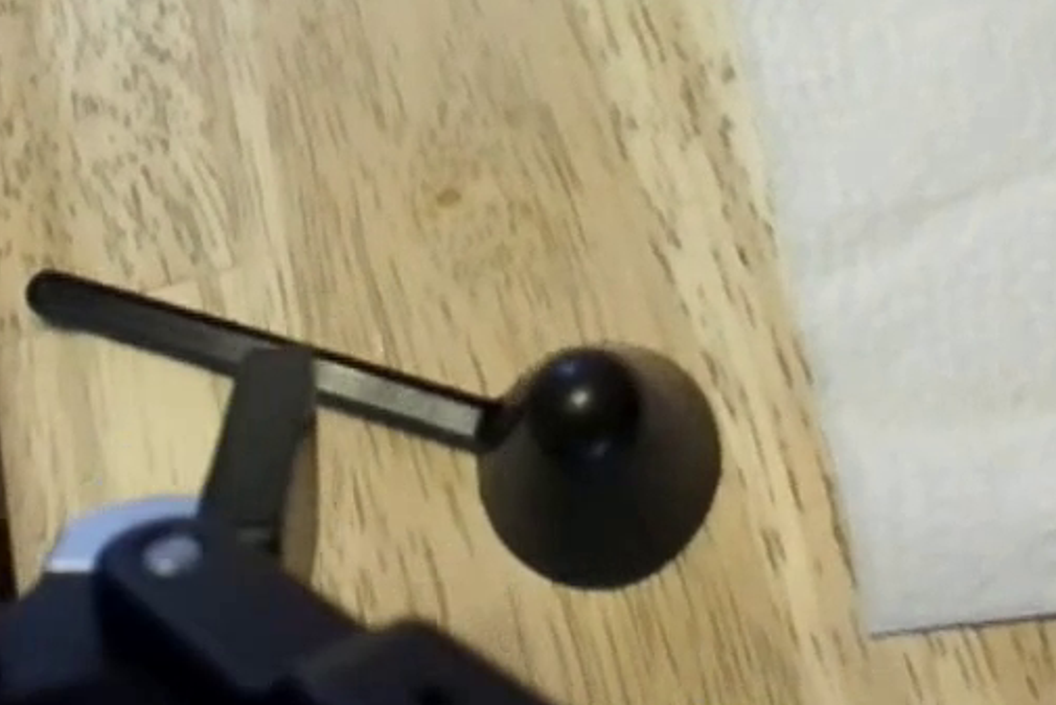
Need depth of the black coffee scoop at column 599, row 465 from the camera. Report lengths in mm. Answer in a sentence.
The distance between the camera and the black coffee scoop at column 599, row 465 comes out to 208 millimetres.
